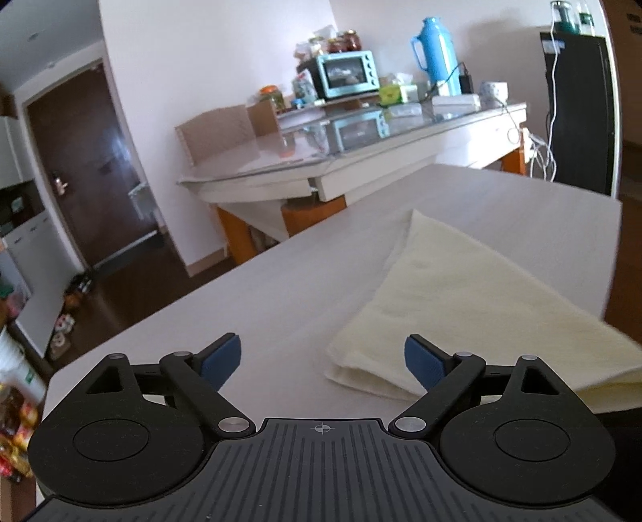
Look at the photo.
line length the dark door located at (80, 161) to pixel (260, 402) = 335.7 centimetres
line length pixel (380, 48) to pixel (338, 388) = 205.9 centimetres
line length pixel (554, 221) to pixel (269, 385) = 37.2 centimetres
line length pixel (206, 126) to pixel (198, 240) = 73.3 centimetres
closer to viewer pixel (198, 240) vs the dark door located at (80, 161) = pixel (198, 240)
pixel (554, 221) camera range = 29.2 centimetres
